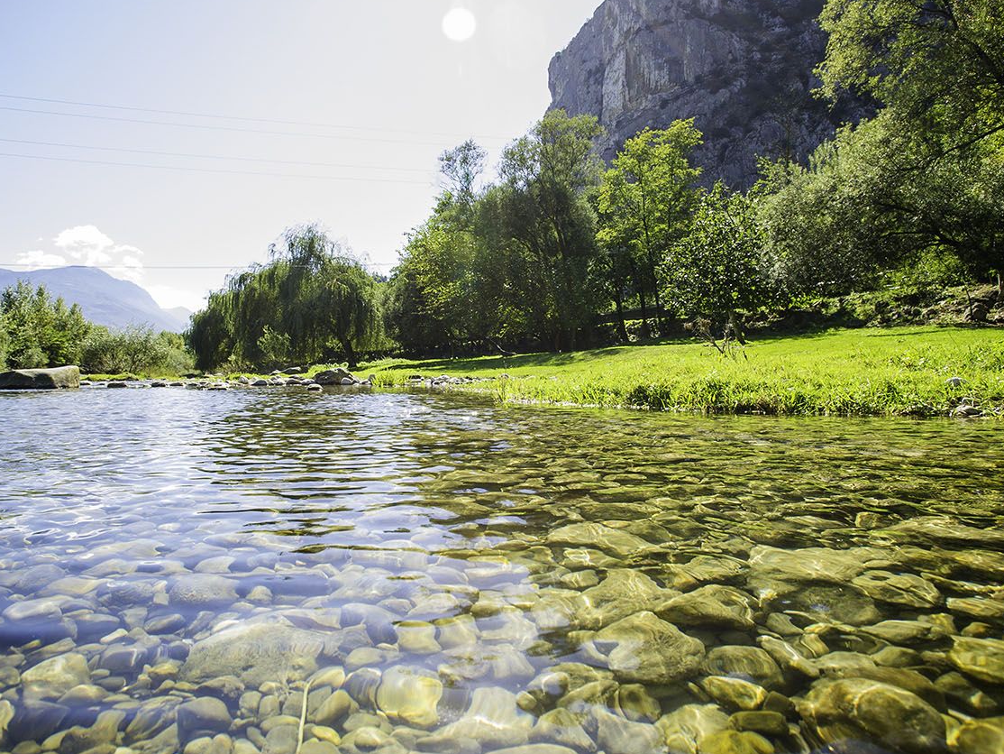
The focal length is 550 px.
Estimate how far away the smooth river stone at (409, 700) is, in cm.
238.1
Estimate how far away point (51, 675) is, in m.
2.498
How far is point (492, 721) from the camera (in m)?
2.193
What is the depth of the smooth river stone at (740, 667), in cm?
251.6
